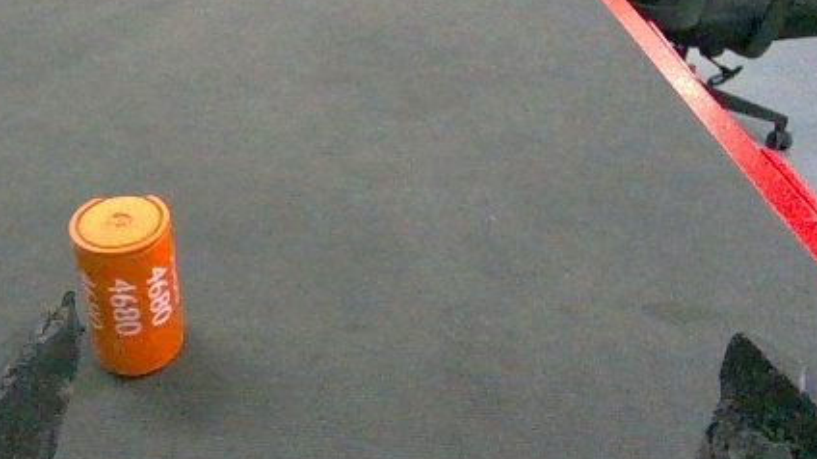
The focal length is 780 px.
- Am I right that the orange cap is wider than 30 mm?
Options: Yes | No
- Yes
- The length of the orange cap is what?
Options: 173 mm | 90 mm
- 90 mm
- The orange cap and the red strip: distance?
Options: 252 mm | 132 mm | 479 mm | 912 mm
- 479 mm
- Which is more close to camera, the orange cap or the red strip?
Options: the orange cap | the red strip
- the orange cap
